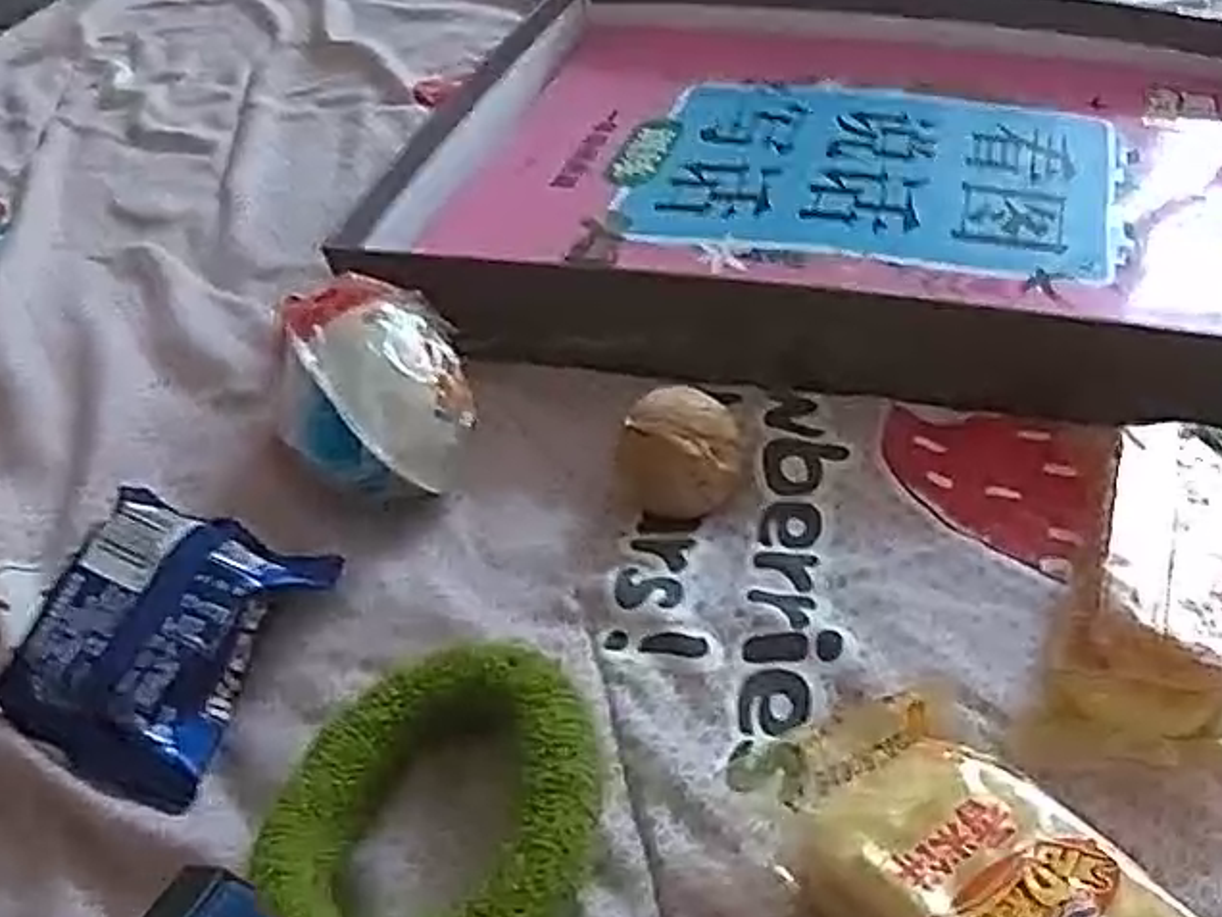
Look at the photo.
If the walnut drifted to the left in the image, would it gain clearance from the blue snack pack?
no

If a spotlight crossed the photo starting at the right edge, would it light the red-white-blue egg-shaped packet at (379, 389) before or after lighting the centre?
after

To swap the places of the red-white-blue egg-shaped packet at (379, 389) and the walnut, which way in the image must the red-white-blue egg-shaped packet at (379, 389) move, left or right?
right

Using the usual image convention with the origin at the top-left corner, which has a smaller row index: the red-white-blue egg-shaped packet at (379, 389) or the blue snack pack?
the red-white-blue egg-shaped packet

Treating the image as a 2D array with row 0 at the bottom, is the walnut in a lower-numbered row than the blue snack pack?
no

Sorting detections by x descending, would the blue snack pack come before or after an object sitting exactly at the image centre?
after

